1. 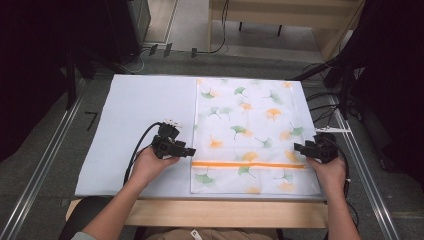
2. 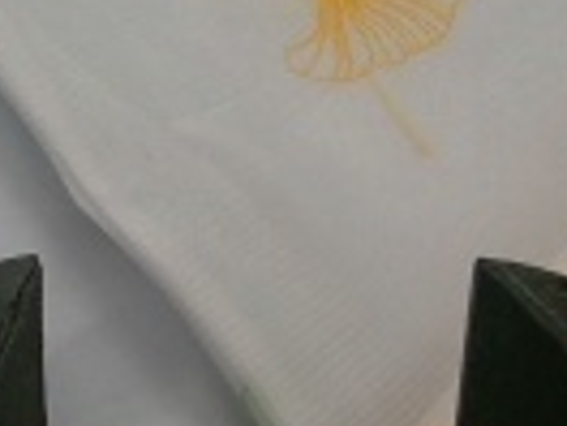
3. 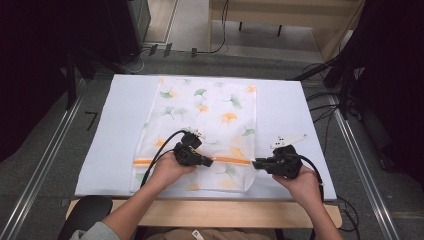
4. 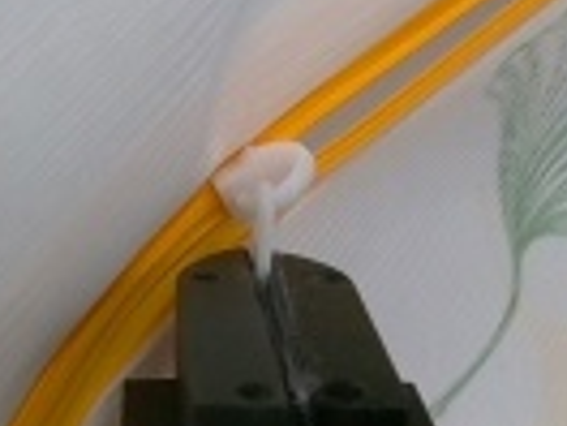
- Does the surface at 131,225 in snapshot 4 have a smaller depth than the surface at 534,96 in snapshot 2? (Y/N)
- Y
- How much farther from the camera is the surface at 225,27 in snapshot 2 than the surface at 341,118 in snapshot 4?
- 0.9 in
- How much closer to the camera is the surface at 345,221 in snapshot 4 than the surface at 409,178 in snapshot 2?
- 1.0 in
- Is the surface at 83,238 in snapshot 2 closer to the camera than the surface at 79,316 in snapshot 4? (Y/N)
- N
